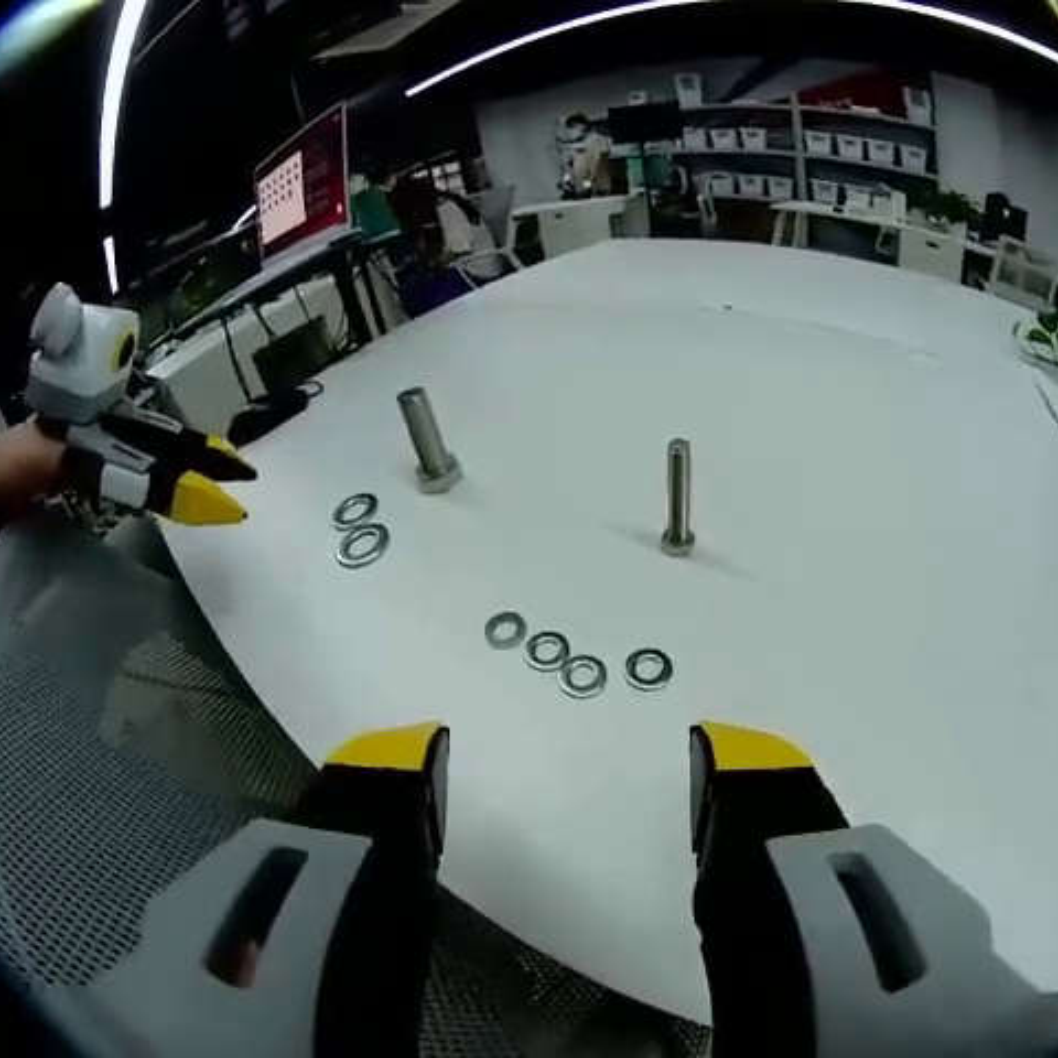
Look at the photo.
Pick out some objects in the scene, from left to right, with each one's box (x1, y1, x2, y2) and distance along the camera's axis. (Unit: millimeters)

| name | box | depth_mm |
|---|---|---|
| computer monitor | [253, 106, 353, 264] | 586 |
| metal washer | [331, 492, 379, 531] | 308 |
| metal washer | [337, 522, 390, 569] | 281 |
| metal bolt | [397, 388, 461, 494] | 300 |
| metal bolt | [661, 439, 694, 555] | 226 |

